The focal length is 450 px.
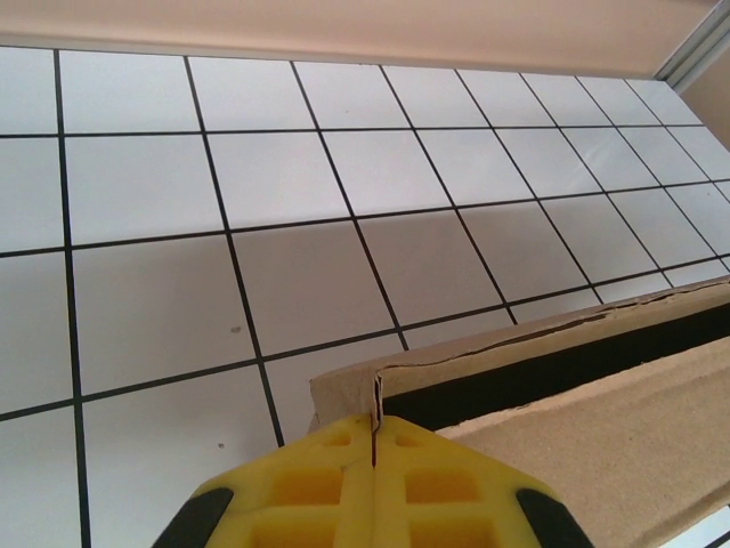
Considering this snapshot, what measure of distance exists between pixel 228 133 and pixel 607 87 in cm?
53.4

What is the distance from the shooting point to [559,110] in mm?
549

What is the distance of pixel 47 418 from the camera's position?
0.23 metres

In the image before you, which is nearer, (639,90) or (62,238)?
(62,238)

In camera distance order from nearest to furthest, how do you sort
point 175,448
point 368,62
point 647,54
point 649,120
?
1. point 175,448
2. point 368,62
3. point 649,120
4. point 647,54

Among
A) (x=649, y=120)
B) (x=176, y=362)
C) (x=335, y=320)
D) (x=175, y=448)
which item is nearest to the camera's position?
(x=175, y=448)

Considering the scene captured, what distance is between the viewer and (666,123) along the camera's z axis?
61.5 cm

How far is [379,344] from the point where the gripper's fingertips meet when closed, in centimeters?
21.9

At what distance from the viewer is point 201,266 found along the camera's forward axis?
0.30 metres

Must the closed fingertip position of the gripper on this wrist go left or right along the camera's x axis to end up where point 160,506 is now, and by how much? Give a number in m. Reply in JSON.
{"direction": "left", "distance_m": 0.105}

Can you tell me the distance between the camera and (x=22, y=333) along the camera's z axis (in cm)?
25.1

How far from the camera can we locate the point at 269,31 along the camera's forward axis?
17.78 inches

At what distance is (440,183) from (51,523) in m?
0.36

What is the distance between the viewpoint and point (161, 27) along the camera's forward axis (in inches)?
16.26

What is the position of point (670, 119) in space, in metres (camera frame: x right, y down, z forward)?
(0.431, -0.220, 0.626)

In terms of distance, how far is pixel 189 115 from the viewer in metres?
0.37

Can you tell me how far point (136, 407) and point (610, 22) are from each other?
0.71 m

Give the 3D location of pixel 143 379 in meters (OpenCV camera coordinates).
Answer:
(-0.126, 0.059, 0.257)

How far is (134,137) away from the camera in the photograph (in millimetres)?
343

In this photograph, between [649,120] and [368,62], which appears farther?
[649,120]

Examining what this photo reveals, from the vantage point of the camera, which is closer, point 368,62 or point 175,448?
point 175,448

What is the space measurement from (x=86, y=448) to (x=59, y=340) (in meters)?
0.06

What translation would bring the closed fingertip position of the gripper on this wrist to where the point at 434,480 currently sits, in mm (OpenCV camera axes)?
(10, -2, -22)

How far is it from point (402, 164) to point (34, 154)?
0.28 metres

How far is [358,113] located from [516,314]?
0.781ft

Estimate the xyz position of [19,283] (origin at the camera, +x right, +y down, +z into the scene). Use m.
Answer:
(-0.203, 0.004, 0.265)

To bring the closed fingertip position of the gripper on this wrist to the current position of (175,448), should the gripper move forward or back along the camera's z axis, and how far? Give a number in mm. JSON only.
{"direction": "forward", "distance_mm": 150}
